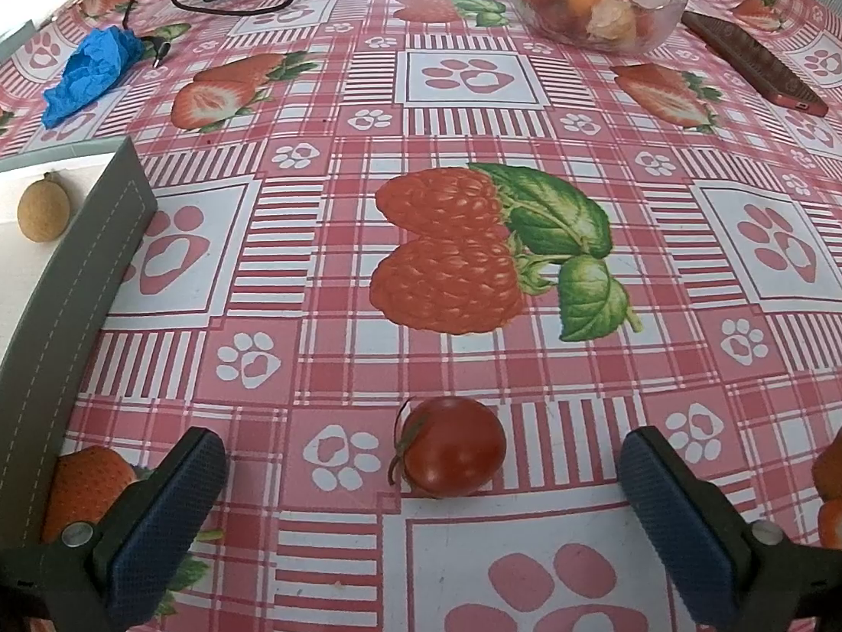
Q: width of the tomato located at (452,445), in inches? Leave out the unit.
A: 0.9
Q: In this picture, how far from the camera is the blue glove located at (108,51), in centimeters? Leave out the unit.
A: 24.1
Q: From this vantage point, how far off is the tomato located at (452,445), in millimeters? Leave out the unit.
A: 97
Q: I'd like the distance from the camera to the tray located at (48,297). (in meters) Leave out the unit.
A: 0.103
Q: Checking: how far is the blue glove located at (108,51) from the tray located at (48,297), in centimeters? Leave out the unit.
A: 24.8
